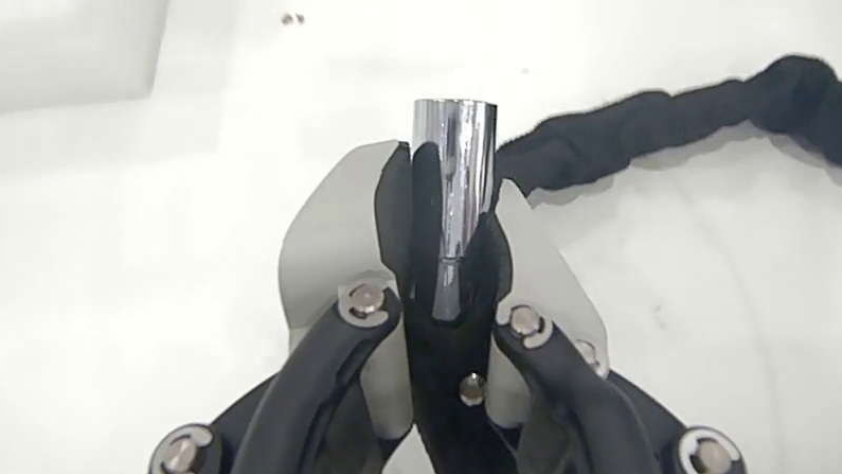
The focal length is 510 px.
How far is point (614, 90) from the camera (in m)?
0.19
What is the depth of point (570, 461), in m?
0.07
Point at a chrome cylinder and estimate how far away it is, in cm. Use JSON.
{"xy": [455, 158], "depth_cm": 10.8}
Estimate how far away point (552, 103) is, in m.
0.18
